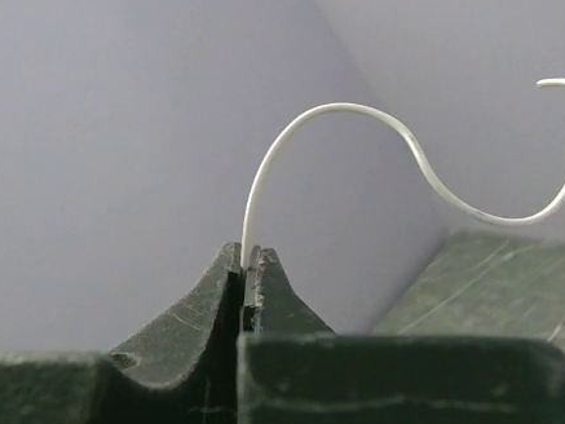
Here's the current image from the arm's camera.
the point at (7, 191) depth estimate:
679 mm.
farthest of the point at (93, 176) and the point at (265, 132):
The point at (265, 132).
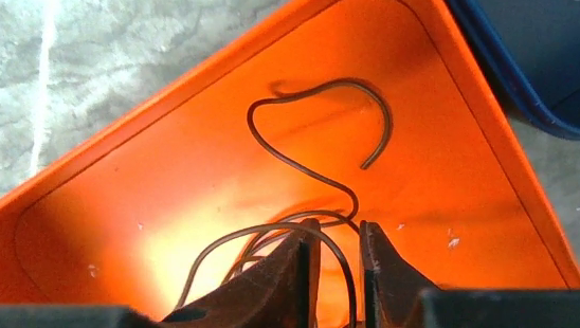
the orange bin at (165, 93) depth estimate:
121 mm.
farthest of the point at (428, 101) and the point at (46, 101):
The point at (46, 101).
